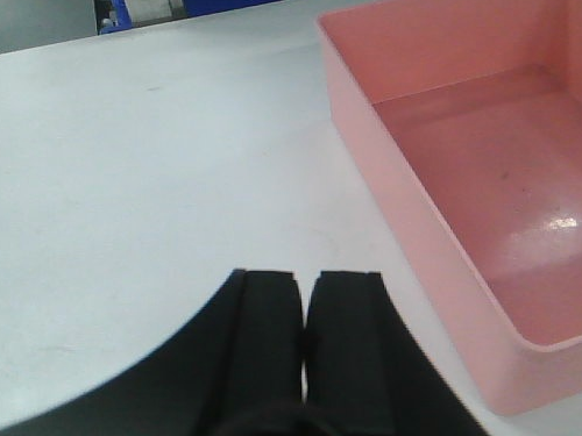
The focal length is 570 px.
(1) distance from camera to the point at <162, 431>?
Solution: about 62 mm
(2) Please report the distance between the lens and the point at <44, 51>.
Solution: about 623 mm
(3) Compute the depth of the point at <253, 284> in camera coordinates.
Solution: about 108 mm
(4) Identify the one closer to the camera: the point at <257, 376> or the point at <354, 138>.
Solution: the point at <257, 376>
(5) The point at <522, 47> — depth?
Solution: about 528 mm
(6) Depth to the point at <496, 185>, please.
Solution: about 459 mm
